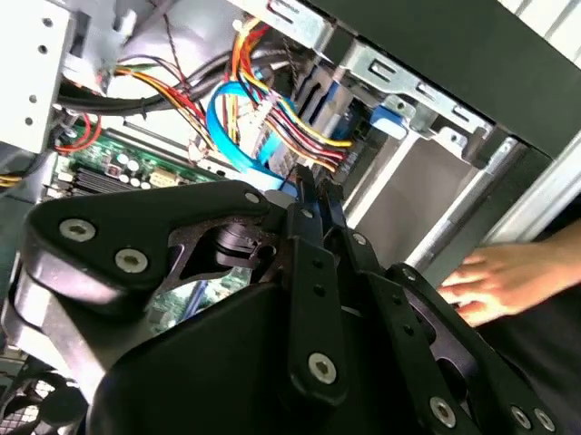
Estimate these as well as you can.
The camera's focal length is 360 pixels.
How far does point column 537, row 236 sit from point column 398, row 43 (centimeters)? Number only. 43.3
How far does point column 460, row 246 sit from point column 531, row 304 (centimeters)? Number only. 31.9
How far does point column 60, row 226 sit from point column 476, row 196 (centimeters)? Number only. 19.0
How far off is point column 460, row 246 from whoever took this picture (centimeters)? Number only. 20.2
